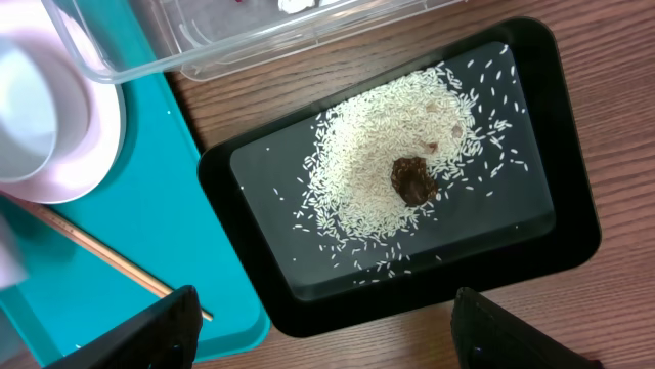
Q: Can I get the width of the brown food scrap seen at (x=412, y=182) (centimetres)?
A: About 3.1 centimetres
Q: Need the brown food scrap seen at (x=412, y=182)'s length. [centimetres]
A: About 4.3 centimetres
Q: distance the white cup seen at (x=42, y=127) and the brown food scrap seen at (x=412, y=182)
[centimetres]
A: About 34.8 centimetres
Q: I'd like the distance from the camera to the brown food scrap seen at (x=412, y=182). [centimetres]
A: About 28.2 centimetres
